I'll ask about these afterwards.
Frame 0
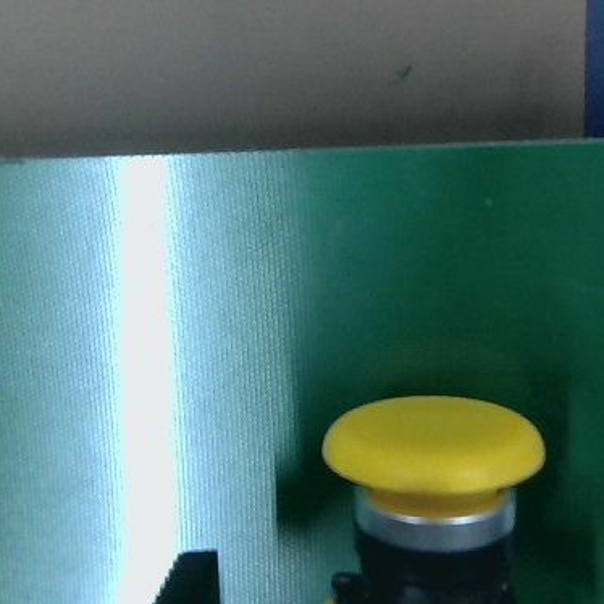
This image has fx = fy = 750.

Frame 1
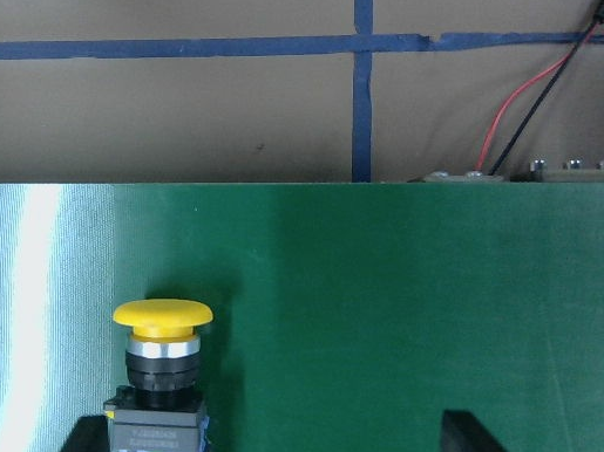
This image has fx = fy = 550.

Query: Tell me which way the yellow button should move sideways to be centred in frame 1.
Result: Right.
